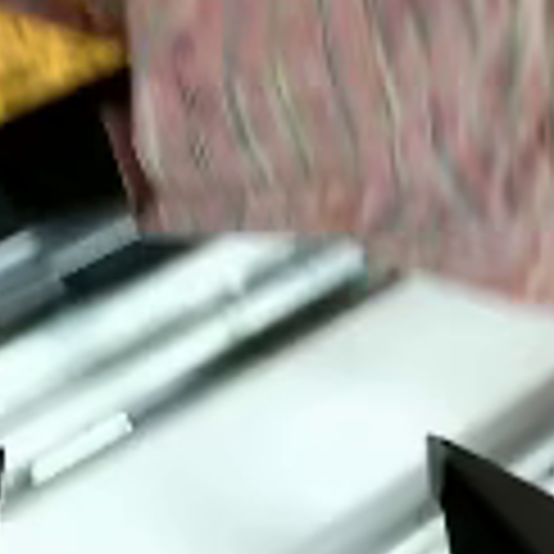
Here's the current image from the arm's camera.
Find the distance between the spot at (x=351, y=424) and the camera.
14.5 inches, roughly.

Find the real distance, not the image one, between the spot at (x=351, y=424) and the spot at (x=447, y=356).
Just about 1.7 inches.

Is it the spot at (x=538, y=320) or the spot at (x=2, y=238) that's farther from the camera?
The spot at (x=538, y=320) sits farther back.

the camera and the spot at (x=233, y=392) less than 5.9 inches apart? (yes/no)
No

What is the direct line distance between the spot at (x=2, y=238) and the spot at (x=538, y=320)?
That's roughly 7.8 inches.

Less than 20 inches between the lens and the spot at (x=383, y=451)? (yes/no)
Yes

Not the pixel distance, the real one: how far is the spot at (x=265, y=292) from the spot at (x=233, y=392)?
approx 1.3 inches

